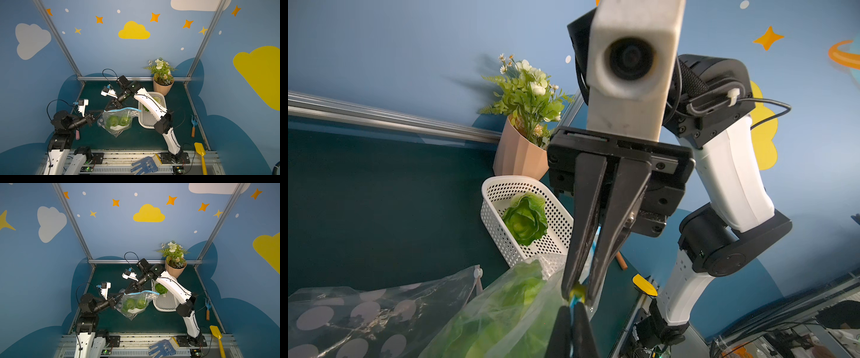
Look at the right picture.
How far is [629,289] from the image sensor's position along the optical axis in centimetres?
67.5

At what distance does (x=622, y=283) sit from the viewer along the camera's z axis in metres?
0.669

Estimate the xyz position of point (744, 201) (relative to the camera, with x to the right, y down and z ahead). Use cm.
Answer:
(23.7, 0.8, 27.2)

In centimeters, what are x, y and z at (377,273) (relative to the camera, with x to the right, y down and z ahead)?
(-30.0, 11.4, 31.1)

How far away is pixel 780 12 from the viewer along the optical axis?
0.554 meters

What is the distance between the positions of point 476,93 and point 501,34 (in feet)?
0.519

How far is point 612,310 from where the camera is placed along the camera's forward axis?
1.848 feet

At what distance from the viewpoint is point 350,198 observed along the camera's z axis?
1.178ft

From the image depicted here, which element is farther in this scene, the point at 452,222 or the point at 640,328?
the point at 640,328

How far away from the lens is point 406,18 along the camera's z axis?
0.389 meters

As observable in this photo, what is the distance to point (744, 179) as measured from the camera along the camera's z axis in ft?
0.841

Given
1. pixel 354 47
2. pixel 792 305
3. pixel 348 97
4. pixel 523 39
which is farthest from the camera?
pixel 792 305

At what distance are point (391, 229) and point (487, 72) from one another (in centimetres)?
42.8

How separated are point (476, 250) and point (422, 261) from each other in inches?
3.79

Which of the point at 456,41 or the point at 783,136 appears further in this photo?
the point at 783,136

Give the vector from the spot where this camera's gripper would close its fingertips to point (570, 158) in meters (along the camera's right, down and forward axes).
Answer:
(0.001, -0.076, 0.056)

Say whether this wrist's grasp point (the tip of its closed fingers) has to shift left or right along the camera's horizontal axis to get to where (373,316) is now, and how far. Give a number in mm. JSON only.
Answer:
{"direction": "left", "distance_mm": 256}

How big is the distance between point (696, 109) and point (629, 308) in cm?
57.4

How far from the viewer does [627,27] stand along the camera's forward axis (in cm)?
7.5

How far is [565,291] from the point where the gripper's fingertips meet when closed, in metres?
0.024

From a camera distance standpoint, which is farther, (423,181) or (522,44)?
(522,44)

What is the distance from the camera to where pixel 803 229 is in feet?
1.961

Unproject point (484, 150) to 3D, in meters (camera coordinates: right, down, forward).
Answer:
(-0.299, -0.141, 0.695)

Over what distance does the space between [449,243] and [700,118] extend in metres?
0.463

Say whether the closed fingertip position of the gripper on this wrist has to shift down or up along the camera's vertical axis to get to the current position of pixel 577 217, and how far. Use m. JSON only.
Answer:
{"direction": "up", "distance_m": 0.037}

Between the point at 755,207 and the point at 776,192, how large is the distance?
503 millimetres

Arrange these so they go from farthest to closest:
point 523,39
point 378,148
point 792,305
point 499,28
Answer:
point 792,305 > point 523,39 > point 499,28 > point 378,148
